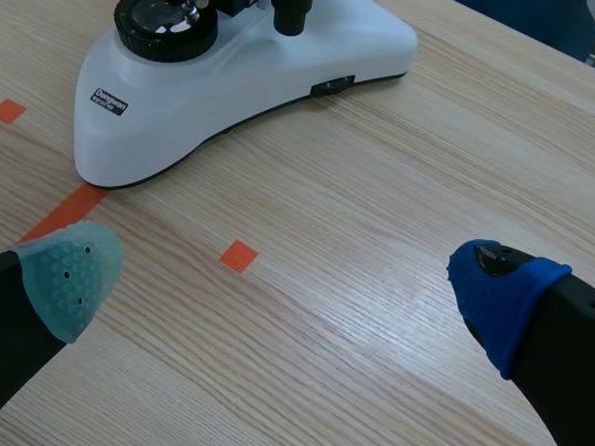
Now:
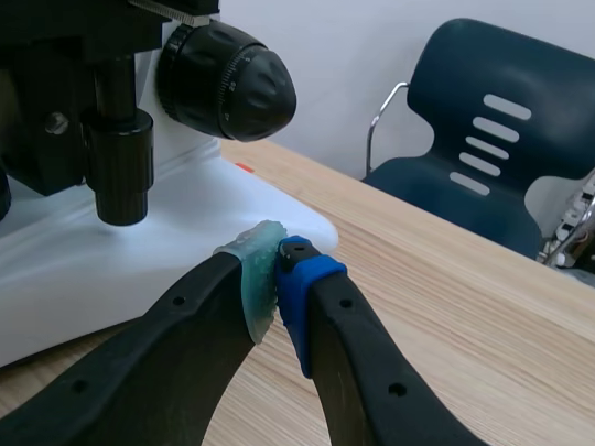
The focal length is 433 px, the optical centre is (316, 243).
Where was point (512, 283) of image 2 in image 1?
[549, 77]
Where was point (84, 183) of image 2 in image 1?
[251, 4]
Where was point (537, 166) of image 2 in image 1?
out of view
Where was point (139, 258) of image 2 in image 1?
[292, 59]
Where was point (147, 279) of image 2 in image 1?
[296, 74]
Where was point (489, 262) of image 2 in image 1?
[533, 60]
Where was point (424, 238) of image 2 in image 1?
[481, 40]
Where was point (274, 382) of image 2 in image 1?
[376, 143]
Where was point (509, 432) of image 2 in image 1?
[527, 176]
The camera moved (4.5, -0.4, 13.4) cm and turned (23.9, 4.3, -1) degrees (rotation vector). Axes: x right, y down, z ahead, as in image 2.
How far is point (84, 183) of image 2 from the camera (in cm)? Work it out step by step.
Same point in image 1: (251, 4)
Lens distortion: small
With the camera's turn undone = (251, 4) rotated by (-23.9, -4.3, 1) degrees = (229, 202)
Parallax in x = 229 − 84 = 145 px
Pixels from centre = 229 − 316 = -87 px
Depth = (focal length × move right − pixels from centre × move ahead) / parallax = (433 × 4.5 − (-87) × 13.4) / 145 = (1948.5 − (-1165.8)) / 145 = 3114.3 / 145 = 21.5 cm
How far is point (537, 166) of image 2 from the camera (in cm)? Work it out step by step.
Same point in image 1: out of view, so can't triangulate
Estimated depth ≈ 99.2 cm
